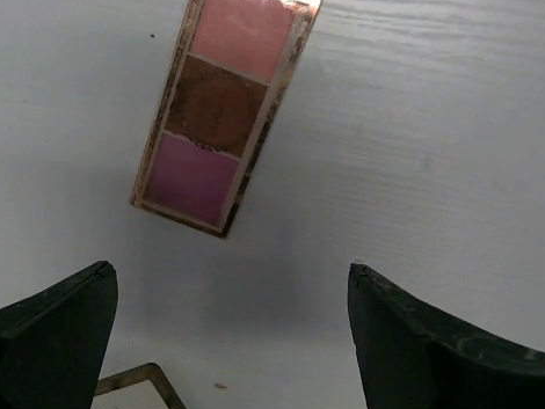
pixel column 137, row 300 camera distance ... 0.219 m
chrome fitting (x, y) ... not visible
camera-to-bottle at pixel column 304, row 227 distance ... can't see any bottle
